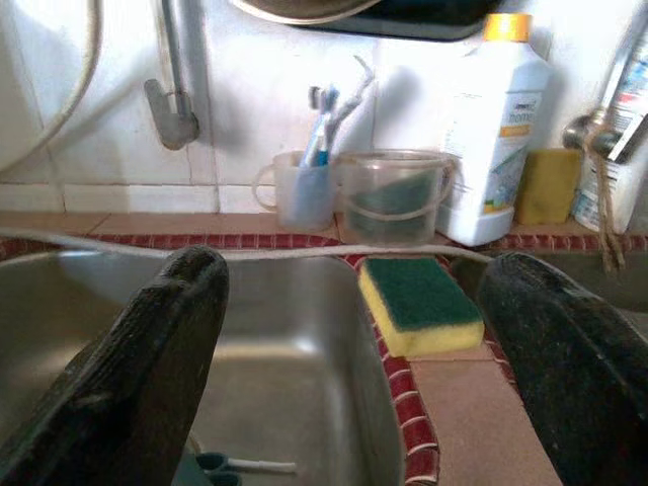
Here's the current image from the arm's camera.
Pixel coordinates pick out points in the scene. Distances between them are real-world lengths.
How much distance lies between point [192, 211] and point [543, 180], point to point?
0.426 metres
Less than 0.4 metres from the camera: is that where point [31, 217] is? True or false?
false
please estimate depth for point [157, 469]
0.067 metres
What's the z-distance of point [192, 211] from the camera?
0.508 metres
Which one's further back, point [212, 459] or point [592, 380]?
point [212, 459]
What's the distance to point [543, 180] from the camera position?
0.485 metres
Quick one: depth of point [413, 286]?
0.327 metres
